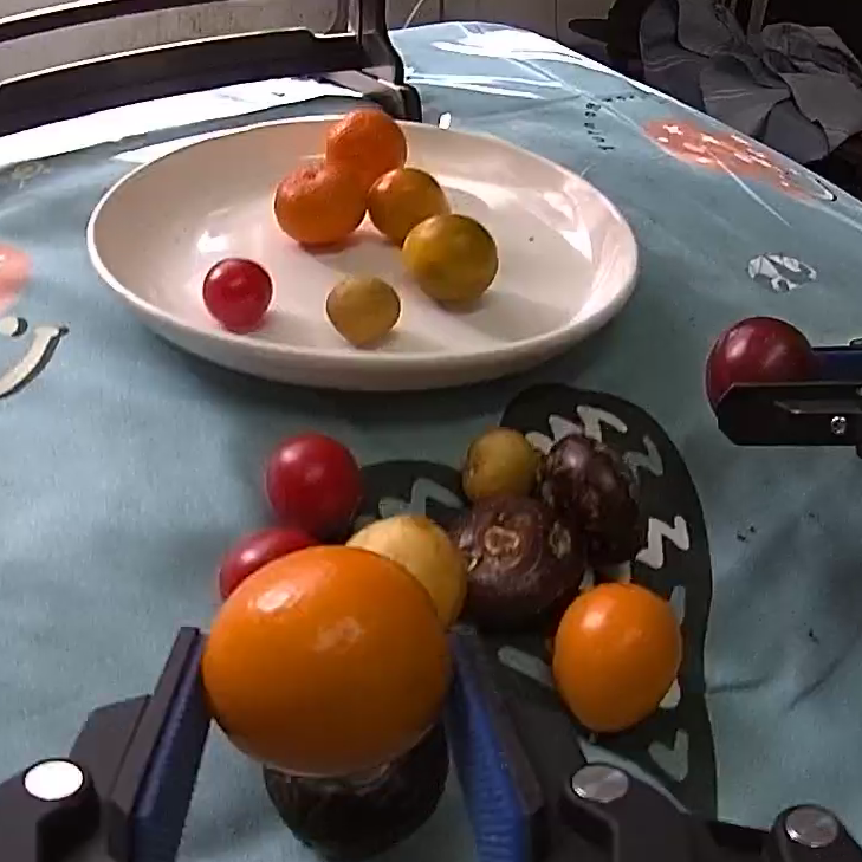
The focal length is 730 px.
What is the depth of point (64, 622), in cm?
20.0
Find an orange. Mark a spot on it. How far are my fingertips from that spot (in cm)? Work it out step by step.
Where the fingertips would meet: pixel (322, 648), depth ≈ 13.1 cm
Orange: pixel (324, 655), depth ≈ 9.9 cm
Forward = object depth − fingertip depth = 9.9 − 13.1 = -3.2 cm
Right of the fingertips ≈ 0.0 cm
Down from the fingertips ≈ -0.7 cm
Straight-line distance = √(forward² + right² + down²) = √((-3.2)² + 0.0² + (-0.7)²) = 3.3 cm
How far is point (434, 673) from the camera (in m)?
0.104
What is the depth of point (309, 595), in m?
0.103
